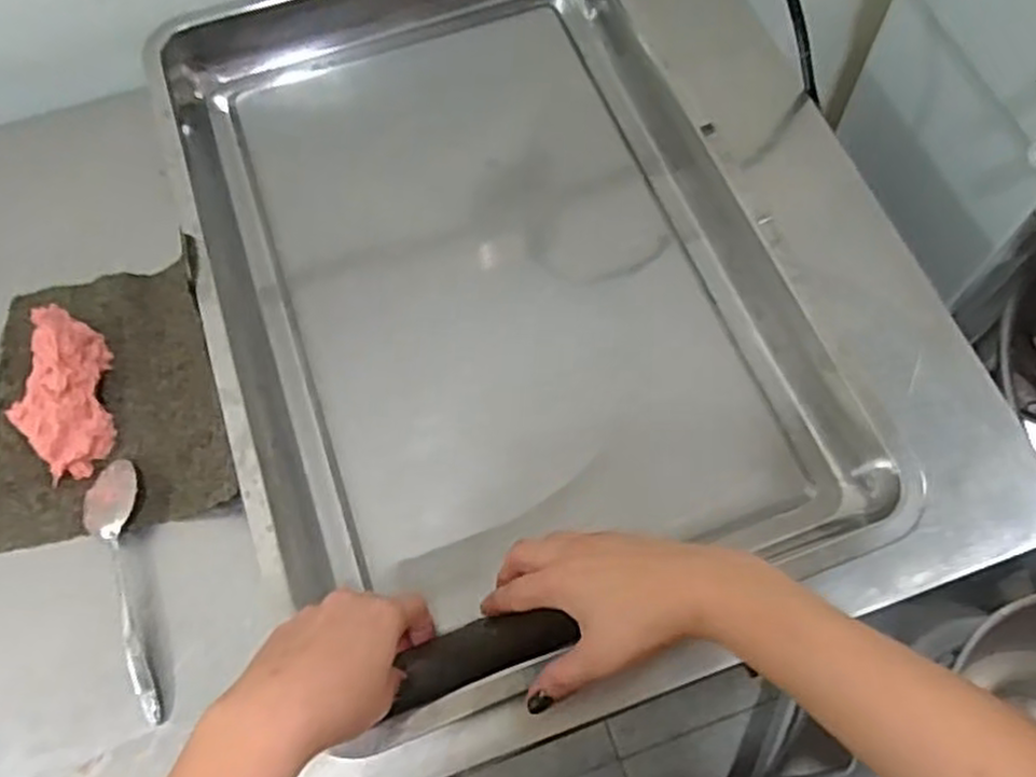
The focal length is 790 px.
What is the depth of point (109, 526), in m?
0.489
